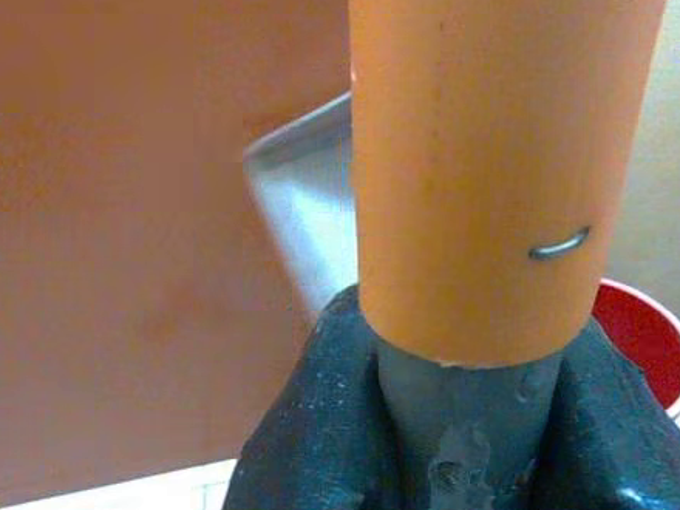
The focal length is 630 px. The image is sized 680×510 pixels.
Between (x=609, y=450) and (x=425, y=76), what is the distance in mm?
40

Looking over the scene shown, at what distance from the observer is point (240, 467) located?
64 mm

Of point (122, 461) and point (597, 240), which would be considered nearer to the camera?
point (597, 240)

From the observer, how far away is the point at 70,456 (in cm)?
89.6

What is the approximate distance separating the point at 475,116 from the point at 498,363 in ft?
0.08

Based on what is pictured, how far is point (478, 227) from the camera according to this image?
55mm

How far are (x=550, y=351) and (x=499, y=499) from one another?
0.02 metres

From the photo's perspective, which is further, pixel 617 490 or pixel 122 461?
pixel 122 461

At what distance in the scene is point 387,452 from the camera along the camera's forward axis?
66 mm

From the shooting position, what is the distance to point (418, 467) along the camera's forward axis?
0.07 meters

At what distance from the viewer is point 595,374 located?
2.57 inches

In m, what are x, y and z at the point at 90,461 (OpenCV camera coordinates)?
(-0.353, 0.294, 0.909)

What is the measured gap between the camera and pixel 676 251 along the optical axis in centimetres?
88.2

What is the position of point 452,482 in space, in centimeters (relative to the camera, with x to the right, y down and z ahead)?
(1.3, 2.6, 6.9)

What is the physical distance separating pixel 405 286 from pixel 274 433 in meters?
0.02

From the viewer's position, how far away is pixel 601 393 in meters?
0.06

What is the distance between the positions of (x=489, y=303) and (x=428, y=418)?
0.051ft

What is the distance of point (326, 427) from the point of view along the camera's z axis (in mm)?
62

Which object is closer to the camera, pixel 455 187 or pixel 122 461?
pixel 455 187

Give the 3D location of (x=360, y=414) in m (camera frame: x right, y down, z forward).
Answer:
(0.002, 0.016, 0.064)

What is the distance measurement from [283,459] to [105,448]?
3.051 feet
